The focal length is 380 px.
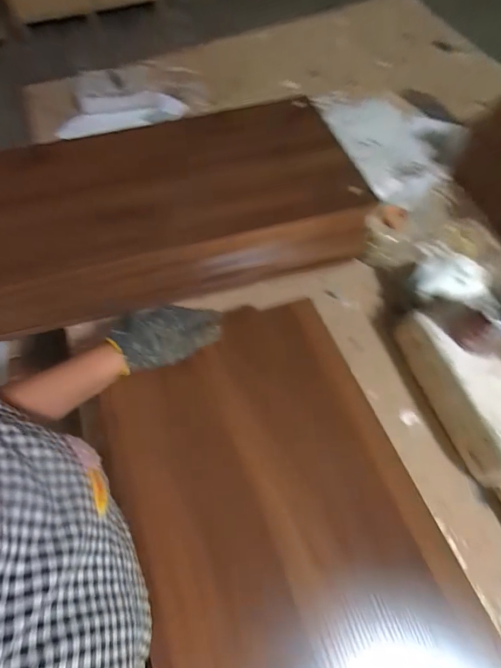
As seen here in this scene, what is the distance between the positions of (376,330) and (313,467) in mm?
312

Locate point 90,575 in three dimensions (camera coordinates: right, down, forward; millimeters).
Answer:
(-115, 173, 257)

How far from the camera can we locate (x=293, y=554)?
498 mm

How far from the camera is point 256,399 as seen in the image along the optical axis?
0.53 meters

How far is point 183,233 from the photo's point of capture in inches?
23.64

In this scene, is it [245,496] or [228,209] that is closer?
[245,496]

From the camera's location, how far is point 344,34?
1.15 m

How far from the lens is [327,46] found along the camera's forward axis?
114.7 centimetres

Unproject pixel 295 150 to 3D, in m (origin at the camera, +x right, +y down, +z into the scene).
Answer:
(0.073, -0.324, 0.693)

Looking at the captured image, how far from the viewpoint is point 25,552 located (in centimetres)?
21.2

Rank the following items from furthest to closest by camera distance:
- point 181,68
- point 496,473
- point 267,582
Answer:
point 181,68 → point 496,473 → point 267,582

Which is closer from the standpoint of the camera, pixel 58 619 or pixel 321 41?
pixel 58 619

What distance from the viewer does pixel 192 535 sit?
505 mm

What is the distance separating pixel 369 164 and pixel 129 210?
1.549 feet

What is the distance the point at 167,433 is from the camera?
0.53 metres

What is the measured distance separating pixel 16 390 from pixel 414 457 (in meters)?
0.58

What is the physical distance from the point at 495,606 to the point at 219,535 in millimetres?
368

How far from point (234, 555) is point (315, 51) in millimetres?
1317

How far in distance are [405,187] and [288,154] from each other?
0.797ft

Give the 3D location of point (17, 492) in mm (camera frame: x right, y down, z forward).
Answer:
(-146, 99, 219)

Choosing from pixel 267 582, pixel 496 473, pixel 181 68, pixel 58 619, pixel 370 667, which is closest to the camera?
pixel 58 619

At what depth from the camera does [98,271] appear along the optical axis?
22.36 inches

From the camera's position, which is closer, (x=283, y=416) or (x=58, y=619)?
(x=58, y=619)
